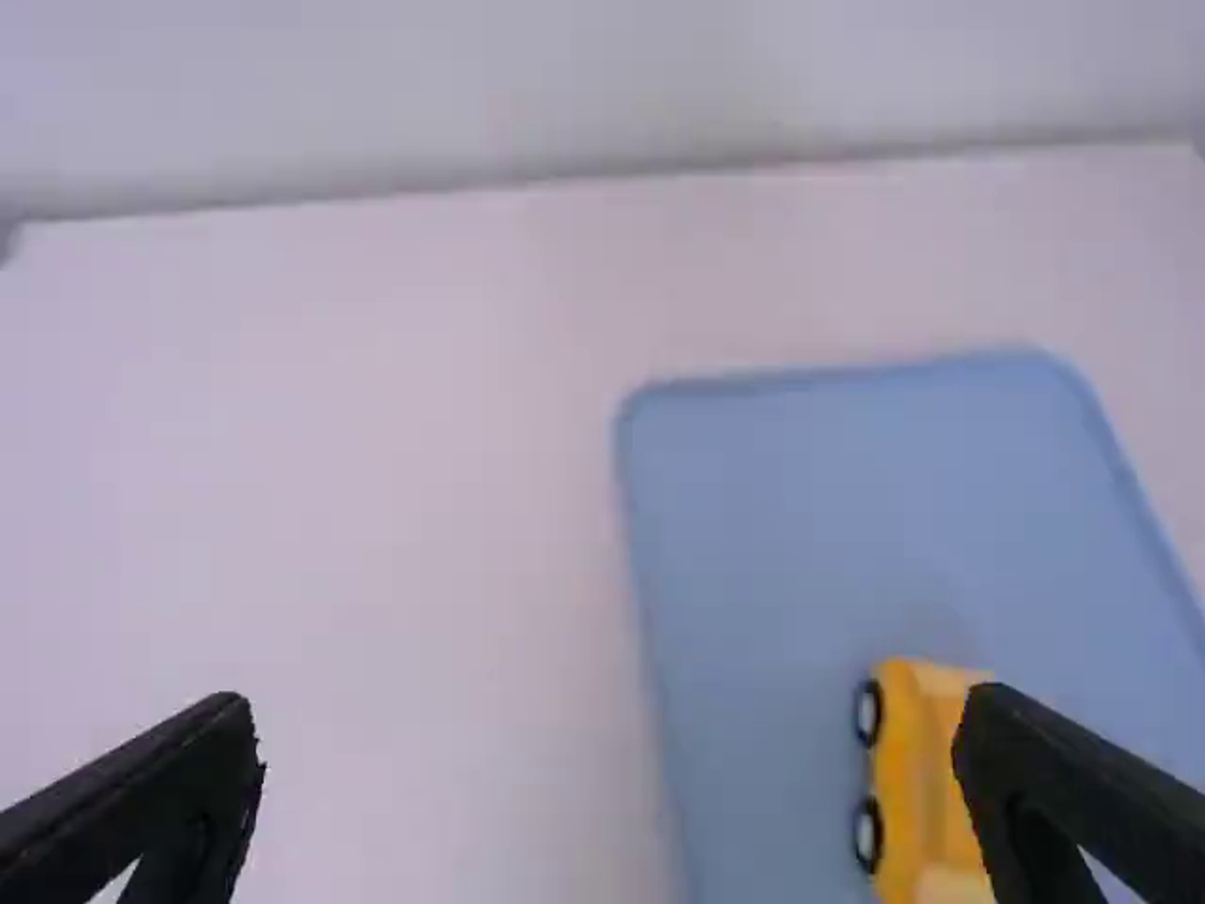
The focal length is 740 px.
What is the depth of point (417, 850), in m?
0.304
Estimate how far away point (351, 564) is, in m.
0.354
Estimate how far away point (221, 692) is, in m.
0.325
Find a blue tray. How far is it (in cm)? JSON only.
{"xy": [831, 522], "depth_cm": 37.4}
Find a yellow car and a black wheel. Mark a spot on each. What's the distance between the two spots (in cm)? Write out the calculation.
Yellow car: at (914, 837), depth: about 27.4 cm
Black wheel: at (868, 701), depth: about 32.3 cm
Offset in the image plane: about 3.5 cm
Depth offset = 32.3 - 27.4 = 4.9 cm
Distance = sqrt(offset in the image plane^2 + depth offset^2) = sqrt(3.5^2 + 4.9^2) = 6.0 cm
